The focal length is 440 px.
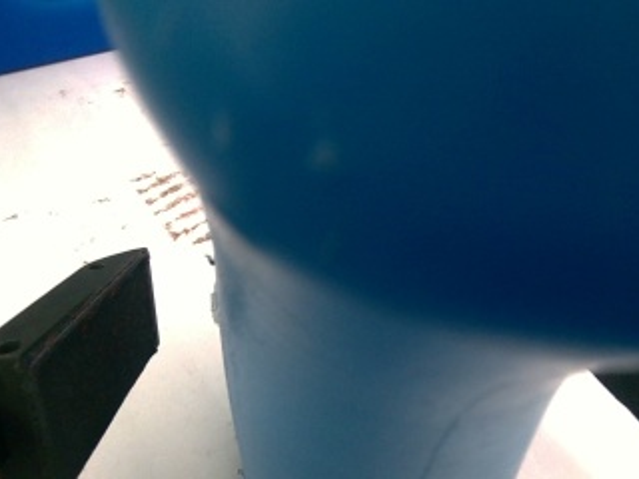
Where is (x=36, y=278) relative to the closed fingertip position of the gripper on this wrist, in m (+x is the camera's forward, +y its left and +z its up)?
(0.083, 0.137, -0.011)

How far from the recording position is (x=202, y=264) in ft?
0.673

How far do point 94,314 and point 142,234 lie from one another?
0.497ft

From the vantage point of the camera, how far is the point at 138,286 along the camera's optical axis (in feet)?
0.294

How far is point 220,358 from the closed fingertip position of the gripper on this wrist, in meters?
0.085

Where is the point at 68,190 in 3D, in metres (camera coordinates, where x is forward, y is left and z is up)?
(0.240, 0.139, 0.027)

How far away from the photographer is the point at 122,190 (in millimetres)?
242

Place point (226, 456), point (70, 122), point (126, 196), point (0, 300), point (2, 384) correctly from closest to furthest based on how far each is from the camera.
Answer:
point (2, 384) < point (226, 456) < point (0, 300) < point (126, 196) < point (70, 122)

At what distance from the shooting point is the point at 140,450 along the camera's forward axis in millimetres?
145

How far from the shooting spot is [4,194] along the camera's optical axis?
23.6 centimetres

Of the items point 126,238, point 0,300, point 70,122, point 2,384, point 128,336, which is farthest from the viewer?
point 70,122

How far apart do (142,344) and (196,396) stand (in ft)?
0.251

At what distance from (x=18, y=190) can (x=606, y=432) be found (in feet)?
0.978

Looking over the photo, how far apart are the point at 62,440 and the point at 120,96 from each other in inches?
12.13

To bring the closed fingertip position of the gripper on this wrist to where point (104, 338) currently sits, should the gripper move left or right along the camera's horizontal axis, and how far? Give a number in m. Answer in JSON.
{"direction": "left", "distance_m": 0.048}

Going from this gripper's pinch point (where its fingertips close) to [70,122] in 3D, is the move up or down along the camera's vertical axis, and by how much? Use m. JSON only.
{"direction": "up", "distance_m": 0.085}

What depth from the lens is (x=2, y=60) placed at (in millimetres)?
333

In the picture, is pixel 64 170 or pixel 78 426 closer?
pixel 78 426

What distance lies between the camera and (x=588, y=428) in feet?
0.511

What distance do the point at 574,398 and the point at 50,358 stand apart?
174 mm

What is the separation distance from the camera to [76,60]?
14.33 inches

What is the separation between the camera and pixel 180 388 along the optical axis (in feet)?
0.529

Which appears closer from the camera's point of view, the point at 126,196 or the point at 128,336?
the point at 128,336

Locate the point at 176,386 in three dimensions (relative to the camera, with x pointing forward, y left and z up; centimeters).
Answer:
(16.2, 5.3, -5.5)

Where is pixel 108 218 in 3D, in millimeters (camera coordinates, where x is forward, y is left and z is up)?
(225, 110, 11)

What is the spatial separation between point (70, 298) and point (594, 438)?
0.564 ft

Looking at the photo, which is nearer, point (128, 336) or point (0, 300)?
point (128, 336)
